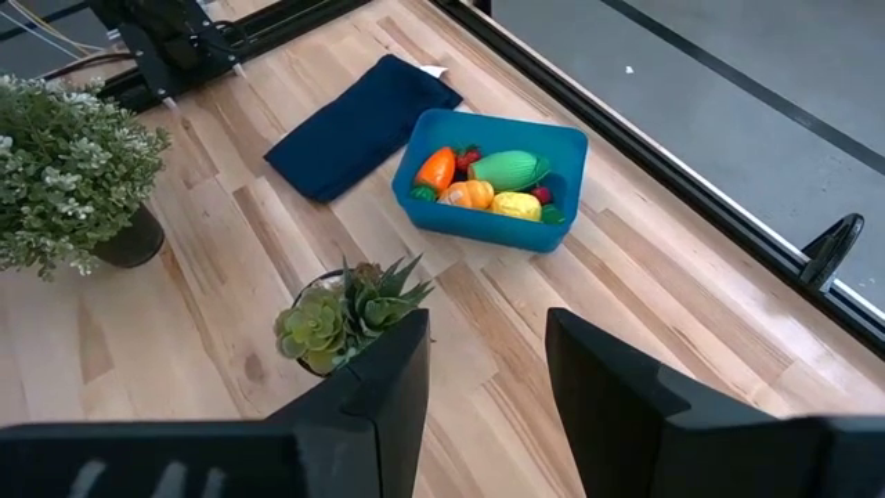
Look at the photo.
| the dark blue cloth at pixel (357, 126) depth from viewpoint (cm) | 57.9 |
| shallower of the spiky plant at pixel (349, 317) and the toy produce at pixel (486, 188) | spiky plant |
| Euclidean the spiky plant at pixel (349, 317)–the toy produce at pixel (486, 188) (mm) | 196 |
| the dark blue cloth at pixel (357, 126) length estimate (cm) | 23.3 |
